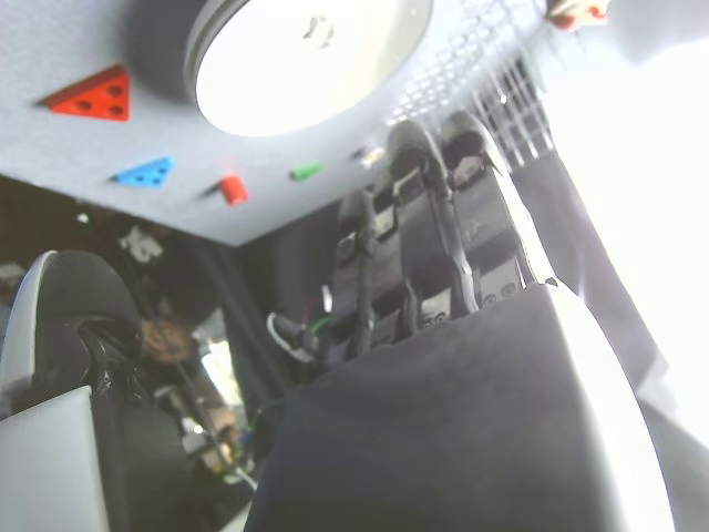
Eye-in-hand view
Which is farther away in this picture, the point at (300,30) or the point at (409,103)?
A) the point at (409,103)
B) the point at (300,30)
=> A
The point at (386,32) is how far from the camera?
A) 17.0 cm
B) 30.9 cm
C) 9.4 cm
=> B
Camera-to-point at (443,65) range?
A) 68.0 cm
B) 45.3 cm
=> B
